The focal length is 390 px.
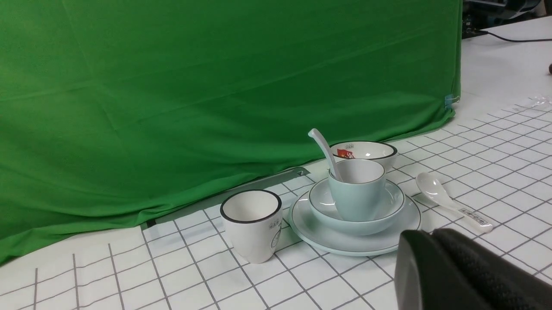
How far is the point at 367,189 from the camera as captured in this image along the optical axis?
48.4 cm

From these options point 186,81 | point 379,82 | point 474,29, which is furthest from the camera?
point 474,29

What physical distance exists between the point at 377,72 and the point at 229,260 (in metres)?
0.453

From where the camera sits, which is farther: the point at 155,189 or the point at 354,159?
the point at 155,189

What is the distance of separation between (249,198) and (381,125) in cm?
39.0

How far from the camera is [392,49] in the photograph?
2.405ft

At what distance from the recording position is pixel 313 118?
0.710 metres

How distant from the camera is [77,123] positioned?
0.547m

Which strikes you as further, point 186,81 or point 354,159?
point 186,81

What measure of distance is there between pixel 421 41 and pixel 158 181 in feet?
1.822

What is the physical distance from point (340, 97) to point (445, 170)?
0.225 m

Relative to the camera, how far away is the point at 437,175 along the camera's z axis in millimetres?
662

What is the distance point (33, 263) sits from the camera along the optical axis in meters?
0.536

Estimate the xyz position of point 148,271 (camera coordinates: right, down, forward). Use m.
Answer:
(-0.166, 0.143, 0.502)

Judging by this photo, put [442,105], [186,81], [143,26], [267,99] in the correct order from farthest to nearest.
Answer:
[442,105]
[267,99]
[186,81]
[143,26]

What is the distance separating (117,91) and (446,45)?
0.630 m

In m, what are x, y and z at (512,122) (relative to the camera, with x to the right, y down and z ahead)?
(0.506, -0.081, 0.843)

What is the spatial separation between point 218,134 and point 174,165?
3.37 inches

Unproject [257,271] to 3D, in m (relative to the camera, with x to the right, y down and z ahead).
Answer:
(-0.025, 0.139, 0.483)

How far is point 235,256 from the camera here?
1.678 feet

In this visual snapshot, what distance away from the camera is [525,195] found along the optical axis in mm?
589

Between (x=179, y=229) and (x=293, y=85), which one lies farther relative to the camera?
(x=293, y=85)

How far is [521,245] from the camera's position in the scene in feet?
1.609
